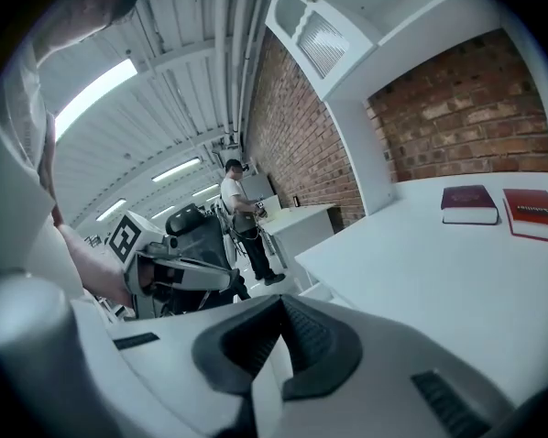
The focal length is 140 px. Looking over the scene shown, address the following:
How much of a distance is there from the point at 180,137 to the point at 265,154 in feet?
6.30

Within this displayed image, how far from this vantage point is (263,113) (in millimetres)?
1664

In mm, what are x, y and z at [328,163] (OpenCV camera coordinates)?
(433, -448, 1031)

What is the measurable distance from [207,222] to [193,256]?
0.29 metres

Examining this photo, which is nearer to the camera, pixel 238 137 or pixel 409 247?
pixel 409 247

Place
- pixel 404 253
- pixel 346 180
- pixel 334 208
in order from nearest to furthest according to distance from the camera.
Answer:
1. pixel 404 253
2. pixel 346 180
3. pixel 334 208

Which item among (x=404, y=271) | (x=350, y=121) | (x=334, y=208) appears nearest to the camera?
(x=404, y=271)

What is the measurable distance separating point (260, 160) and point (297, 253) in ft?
7.17

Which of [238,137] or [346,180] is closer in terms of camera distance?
[346,180]

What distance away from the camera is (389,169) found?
0.59m

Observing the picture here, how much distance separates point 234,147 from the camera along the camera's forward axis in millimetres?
3223

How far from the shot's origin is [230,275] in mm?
180

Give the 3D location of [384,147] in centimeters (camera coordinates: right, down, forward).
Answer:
(56.9, -37.9, 56.3)

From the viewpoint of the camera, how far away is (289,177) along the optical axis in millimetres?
1828

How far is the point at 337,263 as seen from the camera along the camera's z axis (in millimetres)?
320

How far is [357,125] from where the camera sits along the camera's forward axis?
1.580 ft

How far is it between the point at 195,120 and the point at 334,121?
289.1 centimetres

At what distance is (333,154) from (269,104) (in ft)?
3.65

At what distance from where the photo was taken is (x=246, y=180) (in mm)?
2511

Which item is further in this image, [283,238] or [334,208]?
[334,208]

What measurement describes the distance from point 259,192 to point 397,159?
2.22 m

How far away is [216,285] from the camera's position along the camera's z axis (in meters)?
0.16

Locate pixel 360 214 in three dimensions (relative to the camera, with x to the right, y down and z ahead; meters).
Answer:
(0.641, -0.035, 0.927)
